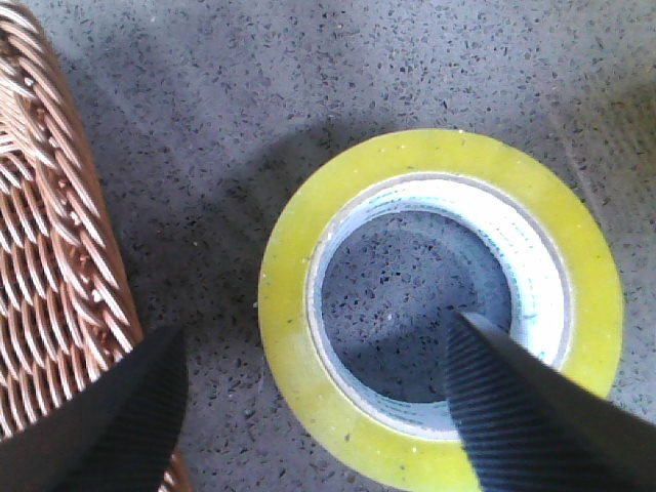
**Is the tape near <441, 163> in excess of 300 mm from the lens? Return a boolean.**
False

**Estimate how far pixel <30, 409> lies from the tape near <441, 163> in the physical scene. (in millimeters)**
176 mm.

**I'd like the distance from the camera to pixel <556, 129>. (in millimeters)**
219 mm.

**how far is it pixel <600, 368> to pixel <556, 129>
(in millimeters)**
108 mm.

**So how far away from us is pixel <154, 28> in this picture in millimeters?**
238 mm.

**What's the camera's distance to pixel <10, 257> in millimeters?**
204 mm.

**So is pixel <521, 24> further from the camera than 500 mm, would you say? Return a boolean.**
False

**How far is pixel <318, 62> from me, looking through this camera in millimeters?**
231 mm.

